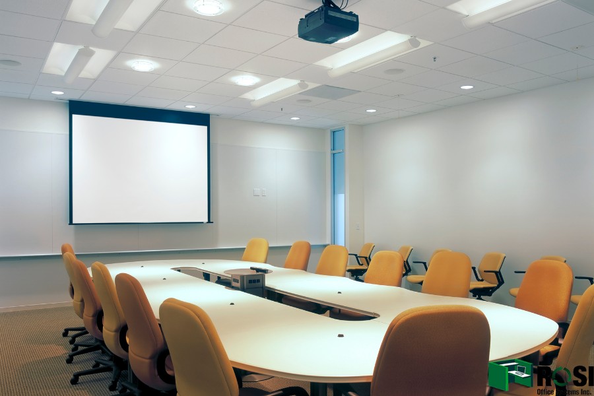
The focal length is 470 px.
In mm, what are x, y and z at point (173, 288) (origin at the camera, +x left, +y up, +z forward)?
(1112, -816, 4262)

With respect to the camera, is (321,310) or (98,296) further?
(321,310)

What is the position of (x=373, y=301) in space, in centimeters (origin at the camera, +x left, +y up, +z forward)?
(-60, -80, 369)

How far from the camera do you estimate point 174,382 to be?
288 centimetres

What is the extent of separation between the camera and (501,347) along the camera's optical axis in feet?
7.96

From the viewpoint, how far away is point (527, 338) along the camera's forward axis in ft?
8.55

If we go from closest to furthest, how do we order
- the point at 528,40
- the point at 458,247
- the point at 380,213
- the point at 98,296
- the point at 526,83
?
the point at 98,296 → the point at 528,40 → the point at 526,83 → the point at 458,247 → the point at 380,213

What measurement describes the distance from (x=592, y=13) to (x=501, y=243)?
3.70 metres

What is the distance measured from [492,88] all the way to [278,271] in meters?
3.82

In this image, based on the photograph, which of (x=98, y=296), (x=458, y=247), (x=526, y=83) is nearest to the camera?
(x=98, y=296)

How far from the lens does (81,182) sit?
291 inches

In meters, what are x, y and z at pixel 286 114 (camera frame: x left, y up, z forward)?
(0.19, 1.47, 8.37)

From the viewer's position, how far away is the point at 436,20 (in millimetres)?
4180

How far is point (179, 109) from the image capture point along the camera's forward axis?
8039mm

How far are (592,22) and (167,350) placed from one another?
4.40 m

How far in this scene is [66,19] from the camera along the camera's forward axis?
4.21 meters

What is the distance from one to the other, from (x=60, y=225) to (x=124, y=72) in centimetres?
297

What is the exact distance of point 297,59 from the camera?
531 centimetres

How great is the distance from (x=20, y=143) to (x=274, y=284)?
16.4ft

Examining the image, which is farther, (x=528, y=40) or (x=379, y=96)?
(x=379, y=96)

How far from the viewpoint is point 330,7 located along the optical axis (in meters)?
3.46

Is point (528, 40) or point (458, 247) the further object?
point (458, 247)

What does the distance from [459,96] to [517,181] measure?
4.84ft
